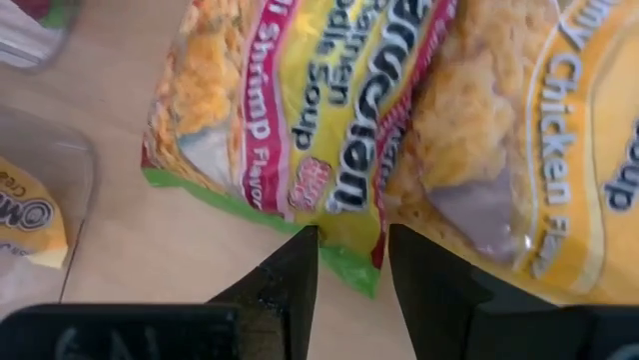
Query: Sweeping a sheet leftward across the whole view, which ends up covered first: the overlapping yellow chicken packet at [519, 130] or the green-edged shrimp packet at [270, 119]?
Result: the overlapping yellow chicken packet
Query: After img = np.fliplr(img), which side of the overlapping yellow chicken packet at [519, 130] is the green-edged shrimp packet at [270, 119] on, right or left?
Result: right
